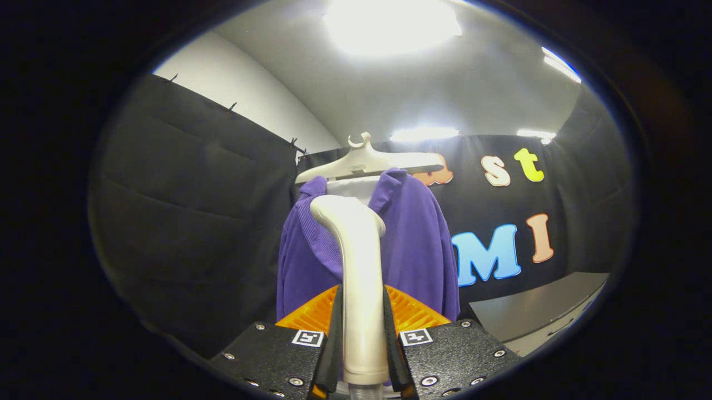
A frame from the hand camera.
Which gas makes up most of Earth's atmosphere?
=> Nitrogen makes up most of Earth's atmosphere.
Estimate, in the real 3D scene, the distance from the white garment steamer near column 359, row 266 to the surface at column 318, row 149.
=> 262.3 centimeters
How far is the white garment steamer near column 359, row 266 from me, looking through this camera?
=> 11.7 centimeters
I want to know how far the purple garment near column 414, row 244 is from the camera.
=> 29.8 centimeters
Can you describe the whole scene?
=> A gripper holds a white, curved handheld device in front of a purple garment on a pale hanger. Behind it, colorful letters decorate a black curtain, and bright lights shine from the ceiling. The view is through a round, wide-angle lens with dark edges.
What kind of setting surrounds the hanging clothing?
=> It is an indoor space enclosed by black curtains, with a pale ceiling above.
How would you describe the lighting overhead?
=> Bright, with overexposed ceiling lights
